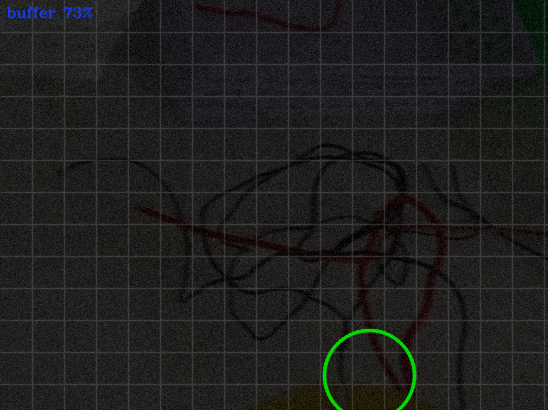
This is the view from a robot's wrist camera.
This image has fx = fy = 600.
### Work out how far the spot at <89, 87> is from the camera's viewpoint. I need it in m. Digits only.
0.363

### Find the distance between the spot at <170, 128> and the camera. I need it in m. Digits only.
0.373

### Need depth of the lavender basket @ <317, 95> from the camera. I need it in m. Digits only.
0.368

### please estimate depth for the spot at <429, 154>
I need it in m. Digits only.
0.445

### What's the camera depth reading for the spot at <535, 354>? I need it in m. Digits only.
0.410

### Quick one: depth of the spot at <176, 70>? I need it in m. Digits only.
0.353

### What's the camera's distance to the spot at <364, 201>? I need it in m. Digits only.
0.405

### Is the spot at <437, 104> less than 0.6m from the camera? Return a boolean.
True

